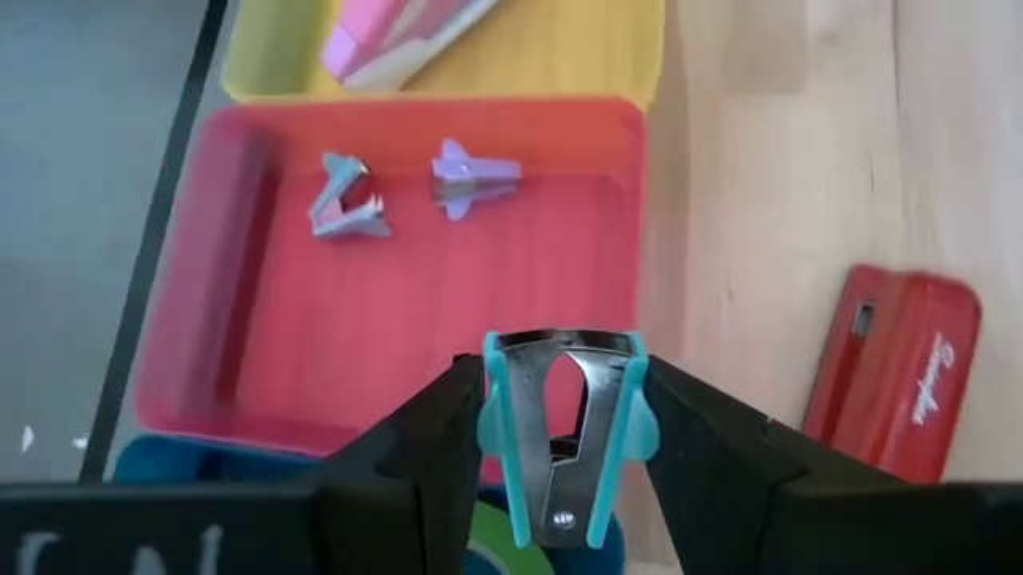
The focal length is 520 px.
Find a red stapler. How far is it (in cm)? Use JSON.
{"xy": [892, 374], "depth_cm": 21.1}
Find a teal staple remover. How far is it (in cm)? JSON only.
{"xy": [563, 470], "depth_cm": 10.7}
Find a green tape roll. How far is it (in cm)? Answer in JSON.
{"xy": [488, 548], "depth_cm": 25.0}
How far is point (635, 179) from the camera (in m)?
0.271
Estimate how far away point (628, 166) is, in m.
0.297
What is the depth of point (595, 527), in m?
0.113
